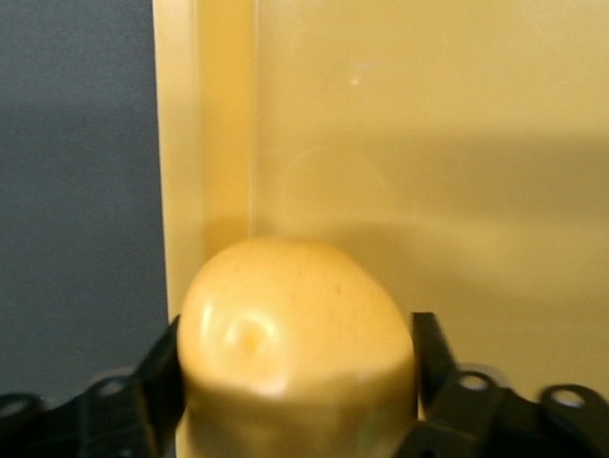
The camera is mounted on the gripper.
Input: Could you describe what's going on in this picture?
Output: A rounded, shiny yellow-orange object sits between two black gripper fingers at the bottom of the view. Behind it is a smooth yellow tray or container, and a plain dark grey surface shows along the left side.
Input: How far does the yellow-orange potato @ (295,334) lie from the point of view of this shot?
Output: 12.0 cm
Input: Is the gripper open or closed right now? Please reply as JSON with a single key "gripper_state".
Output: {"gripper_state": "closed around an object"}
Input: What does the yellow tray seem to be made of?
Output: Smooth plastic, by the look of it
